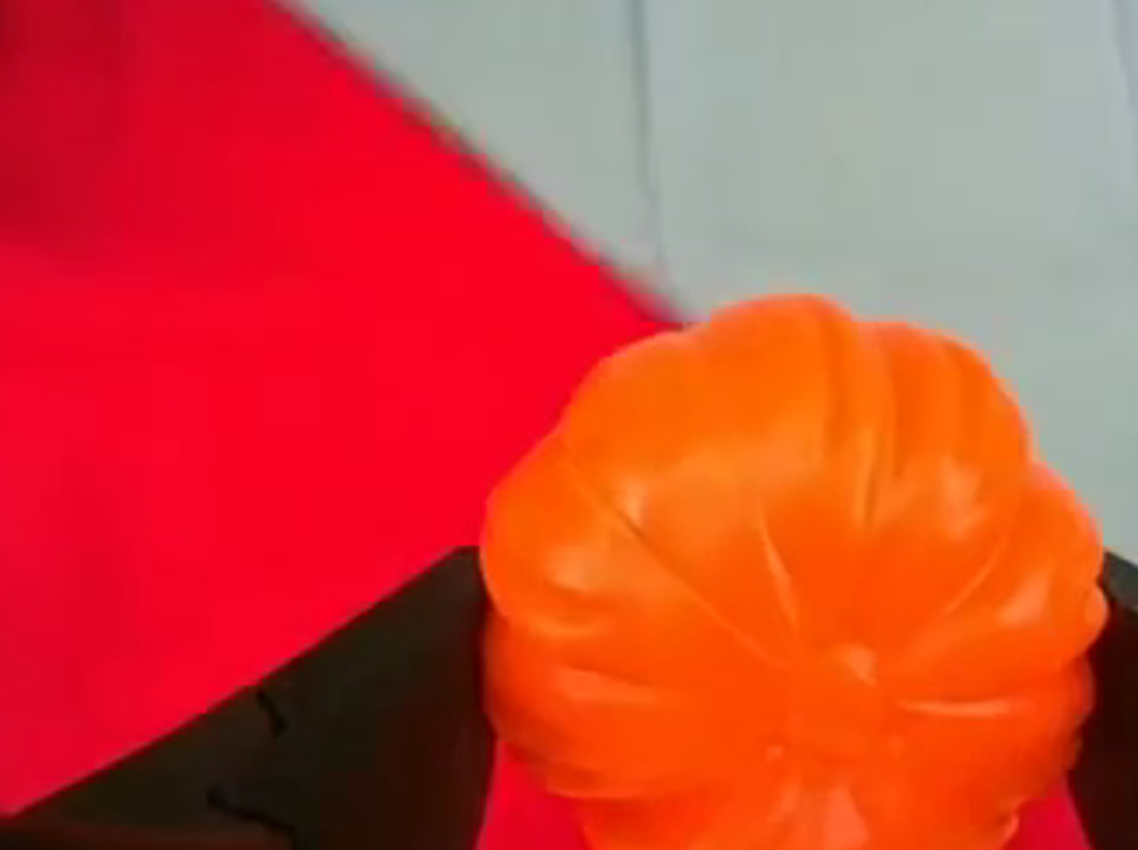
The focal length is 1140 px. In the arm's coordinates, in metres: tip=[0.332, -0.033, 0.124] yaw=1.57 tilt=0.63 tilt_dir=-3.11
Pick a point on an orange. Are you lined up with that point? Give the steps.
Orange: at (789, 606)
Going straight down, the gripper lands at: (770, 601)
Gap right in the image ~ 0.000 m
Gap up in the image ~ -0.004 m
Image right, in the arm's axes = (cos(yaw), sin(yaw)) = (cos(1.57), sin(1.57)) = (0.001, 1.000)
Image up, in the arm's axes = (-sin(yaw), cos(yaw)) = (-1.000, 0.001)
Move = gap right * image right + gap up * image up = 0.000 * (0.001, 1.000) + (-0.004) * (-1.000, 0.001) = (0.004, 0.000) m
New position = tip + move = (0.332, -0.033) + (0.004, 0.000) = (0.336, -0.033) m
Distance to move = sqrt(0.004**2 + 0.000**2) = 0.004 m
Lined up (within 0.02 m)? 0.004 < 0.02, so yes
